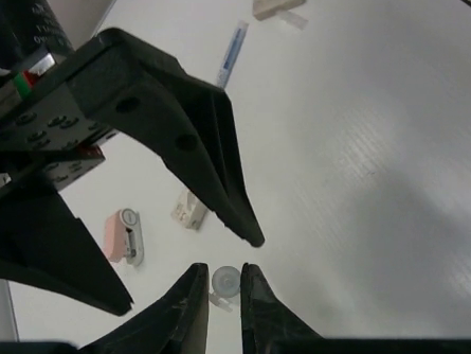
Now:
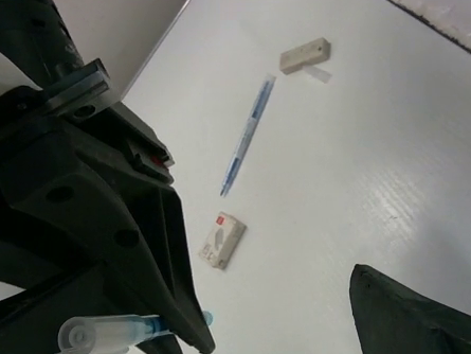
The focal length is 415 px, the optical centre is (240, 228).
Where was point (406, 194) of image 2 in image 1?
[385, 148]
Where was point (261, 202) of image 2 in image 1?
hidden
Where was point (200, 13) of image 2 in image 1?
out of view
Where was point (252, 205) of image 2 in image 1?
hidden
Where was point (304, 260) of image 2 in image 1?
[279, 218]
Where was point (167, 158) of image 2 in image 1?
moved
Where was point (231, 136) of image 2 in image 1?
hidden
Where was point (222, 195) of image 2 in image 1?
hidden
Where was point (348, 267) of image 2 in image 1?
[324, 225]
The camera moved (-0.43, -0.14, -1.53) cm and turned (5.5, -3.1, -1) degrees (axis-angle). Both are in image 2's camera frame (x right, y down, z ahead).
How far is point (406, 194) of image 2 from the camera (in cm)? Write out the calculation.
In image 1: (385, 148)
Lens distortion: small
With the camera's turn undone = (385, 148) rotated by (-5.5, 3.1, 1) degrees = (410, 190)
Disparity in x = 410 − 406 = 4 px, too small to triangulate
Depth by eye ≈ 33.1 cm
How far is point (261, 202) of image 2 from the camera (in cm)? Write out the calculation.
In image 1: hidden, so can't triangulate
Depth by eye ≈ 43.2 cm
